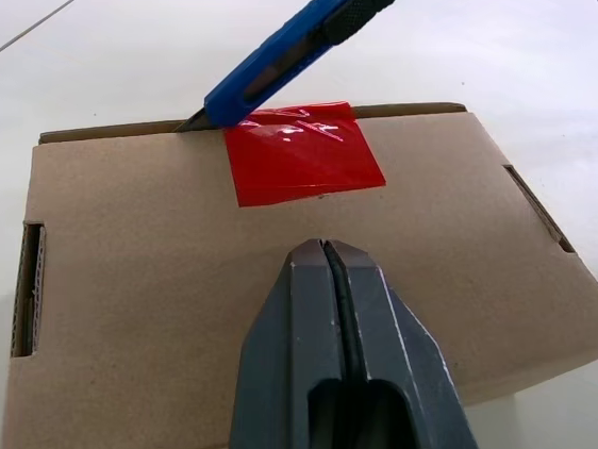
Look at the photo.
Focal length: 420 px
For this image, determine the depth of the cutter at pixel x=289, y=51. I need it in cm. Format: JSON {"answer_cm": 11.9}
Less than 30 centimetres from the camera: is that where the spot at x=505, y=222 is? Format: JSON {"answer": true}
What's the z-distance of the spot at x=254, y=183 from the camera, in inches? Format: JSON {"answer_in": 4.8}
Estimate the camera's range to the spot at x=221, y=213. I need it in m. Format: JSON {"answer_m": 0.112}
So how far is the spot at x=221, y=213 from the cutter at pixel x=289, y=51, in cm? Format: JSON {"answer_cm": 5.0}
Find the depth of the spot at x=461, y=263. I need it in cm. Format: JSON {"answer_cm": 11.5}
